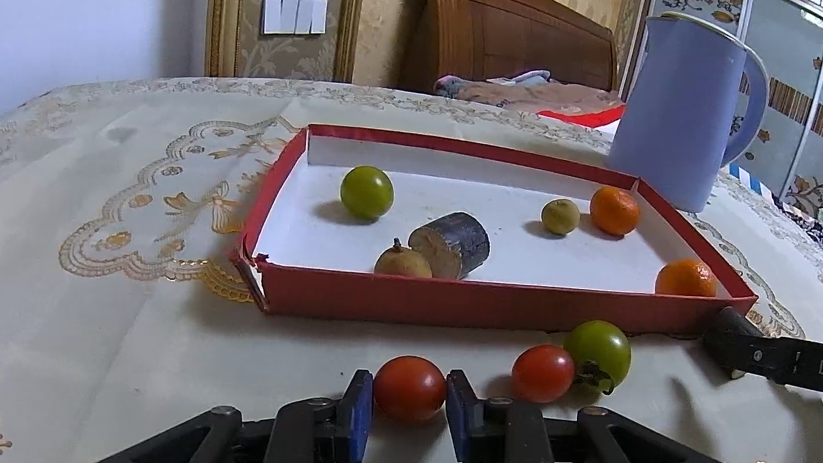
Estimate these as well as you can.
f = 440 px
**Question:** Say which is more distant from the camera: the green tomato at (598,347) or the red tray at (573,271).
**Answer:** red tray

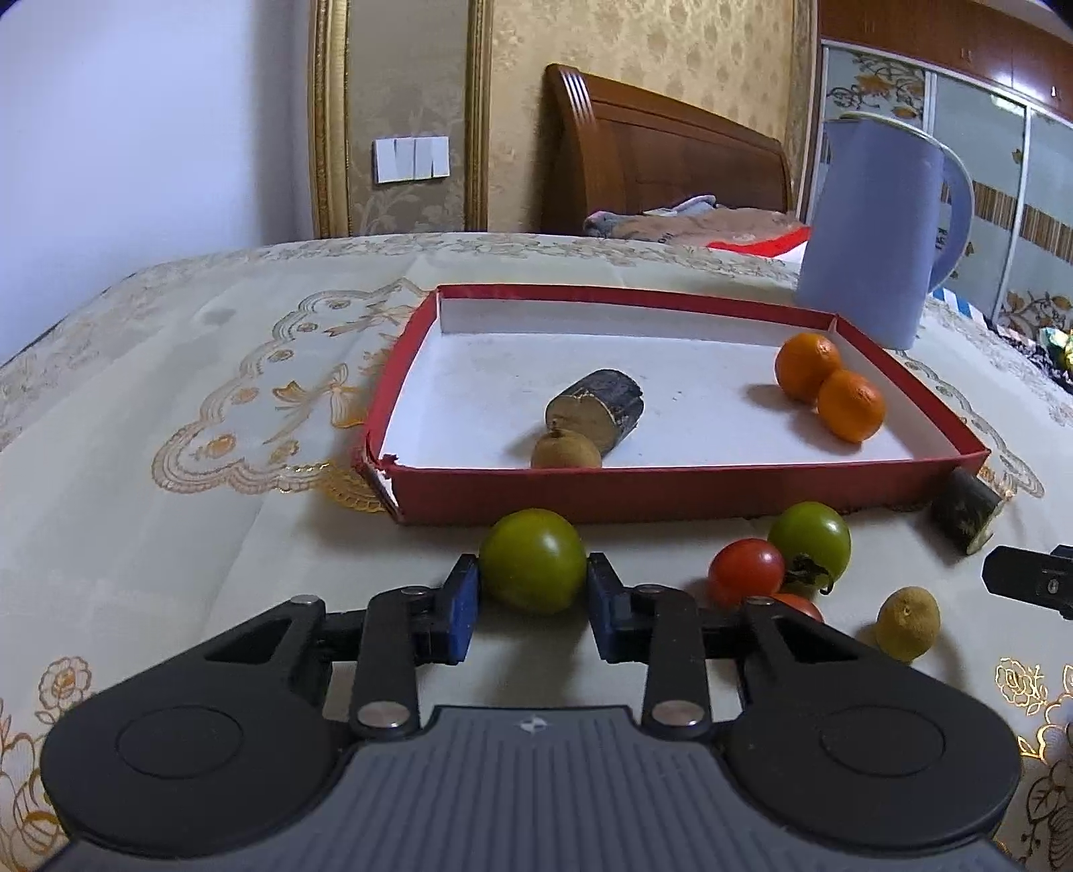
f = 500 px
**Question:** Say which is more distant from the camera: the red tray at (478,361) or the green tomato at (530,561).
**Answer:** red tray

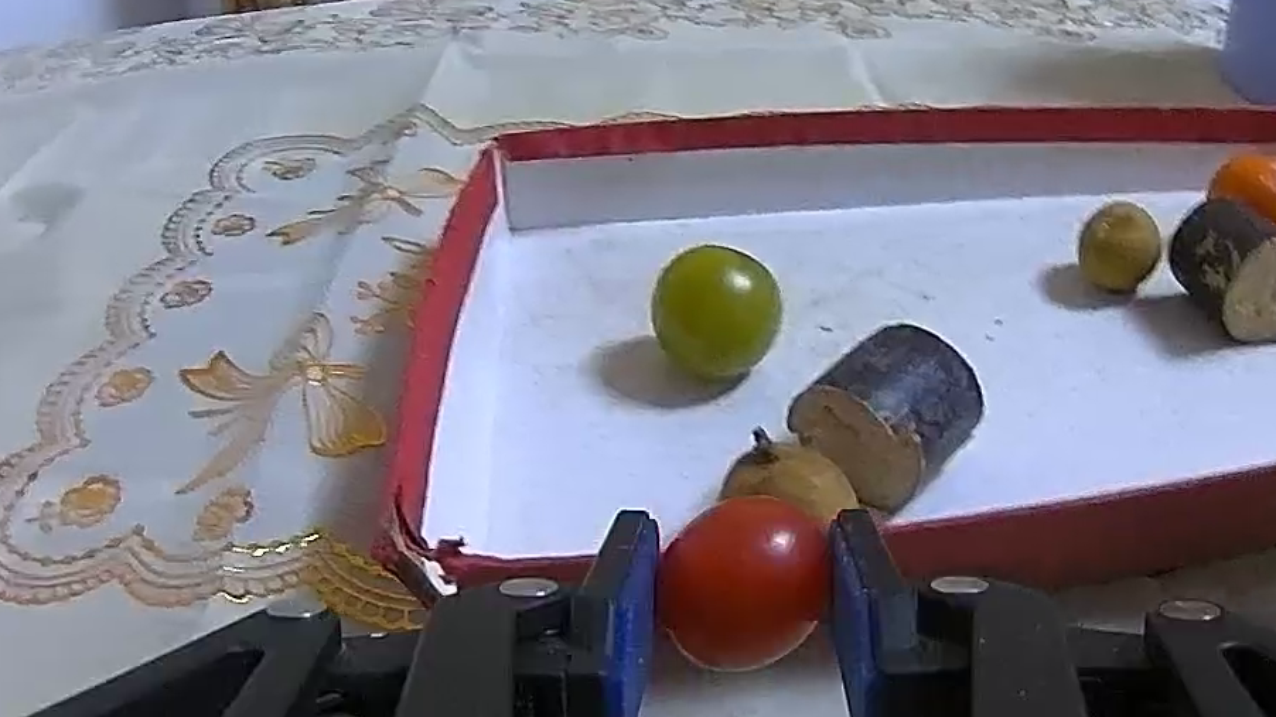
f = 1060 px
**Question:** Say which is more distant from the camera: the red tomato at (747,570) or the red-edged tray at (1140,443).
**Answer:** red-edged tray

